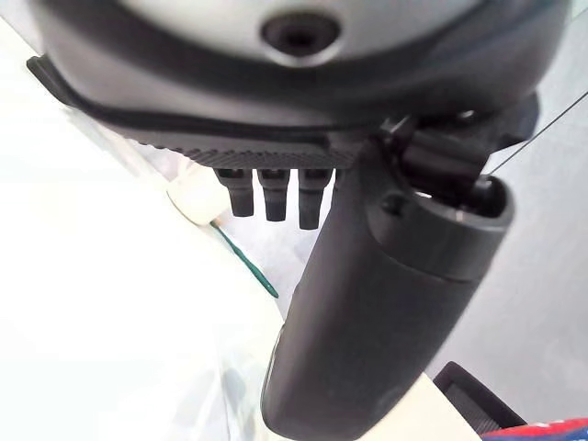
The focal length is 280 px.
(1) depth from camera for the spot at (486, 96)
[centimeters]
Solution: 5 cm.
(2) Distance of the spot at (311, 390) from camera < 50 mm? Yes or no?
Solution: No.
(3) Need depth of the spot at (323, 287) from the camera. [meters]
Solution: 0.07 m.
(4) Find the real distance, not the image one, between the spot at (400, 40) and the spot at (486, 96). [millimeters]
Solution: 19 mm.
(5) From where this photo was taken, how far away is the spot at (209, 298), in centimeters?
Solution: 28 cm.
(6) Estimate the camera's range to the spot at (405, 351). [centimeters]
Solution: 6 cm.
